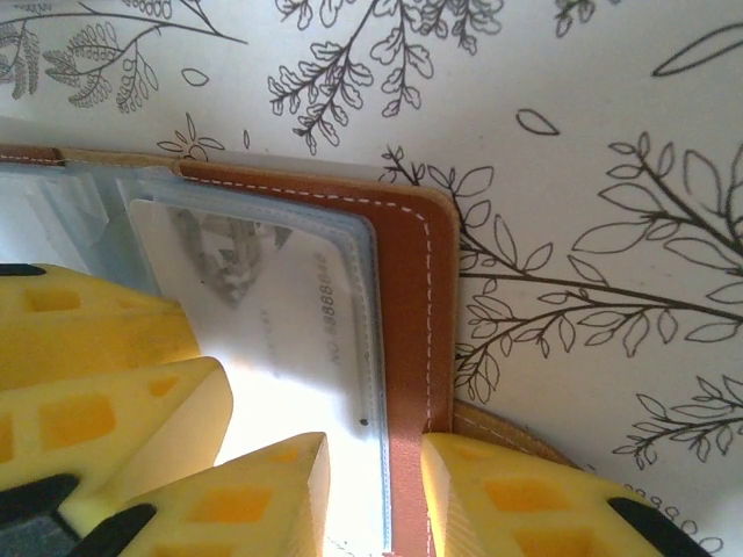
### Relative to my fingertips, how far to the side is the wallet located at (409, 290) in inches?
right: 0.2

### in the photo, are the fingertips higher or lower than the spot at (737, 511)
higher

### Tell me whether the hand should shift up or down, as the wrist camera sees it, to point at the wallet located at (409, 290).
up

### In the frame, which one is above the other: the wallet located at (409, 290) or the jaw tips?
the wallet located at (409, 290)

